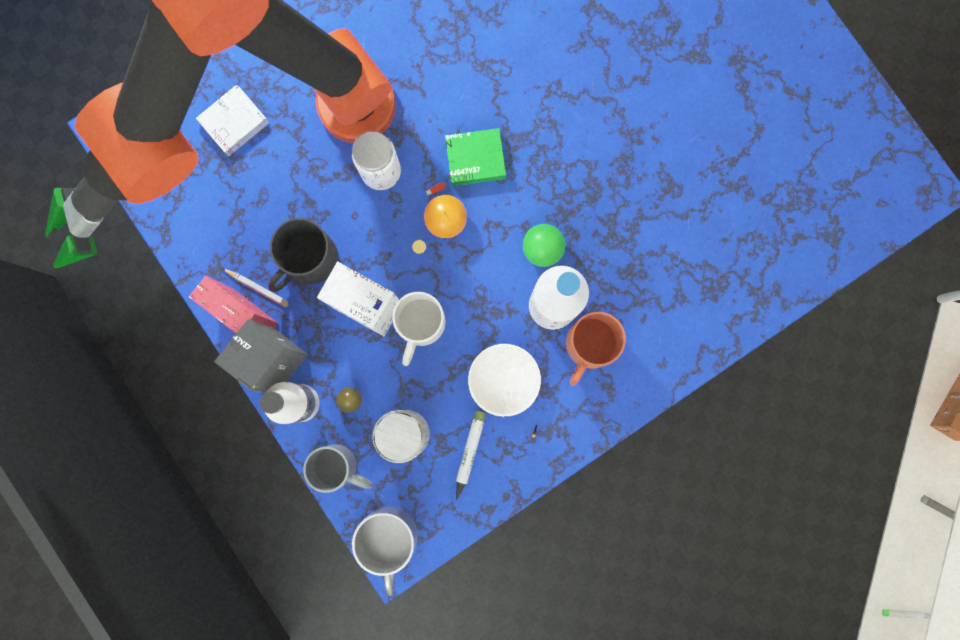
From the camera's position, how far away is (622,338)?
1552 millimetres

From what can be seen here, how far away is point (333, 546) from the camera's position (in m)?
2.219

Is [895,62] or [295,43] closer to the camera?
[295,43]

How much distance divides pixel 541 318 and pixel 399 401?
10.68 inches

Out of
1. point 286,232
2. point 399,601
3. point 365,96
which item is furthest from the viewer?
point 399,601

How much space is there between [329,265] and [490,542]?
2.907 ft

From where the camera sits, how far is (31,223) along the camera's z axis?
2.279m

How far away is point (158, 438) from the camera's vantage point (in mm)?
2227

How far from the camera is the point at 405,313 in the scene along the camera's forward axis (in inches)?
64.31

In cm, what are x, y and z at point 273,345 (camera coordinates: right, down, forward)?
(-28.8, 3.6, 143.9)

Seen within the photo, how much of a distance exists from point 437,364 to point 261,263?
12.77 inches

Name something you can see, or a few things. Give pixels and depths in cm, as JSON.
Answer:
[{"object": "jar", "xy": [376, 160], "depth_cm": 151.9}]

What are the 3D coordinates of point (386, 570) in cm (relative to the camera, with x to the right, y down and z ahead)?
(-13.9, 37.3, 153.3)

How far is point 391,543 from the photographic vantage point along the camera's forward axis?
160.4cm

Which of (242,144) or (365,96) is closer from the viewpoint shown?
(365,96)

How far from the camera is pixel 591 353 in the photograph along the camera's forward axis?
162.8 cm

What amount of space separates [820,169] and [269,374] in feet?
3.034

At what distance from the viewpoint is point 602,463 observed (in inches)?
87.92
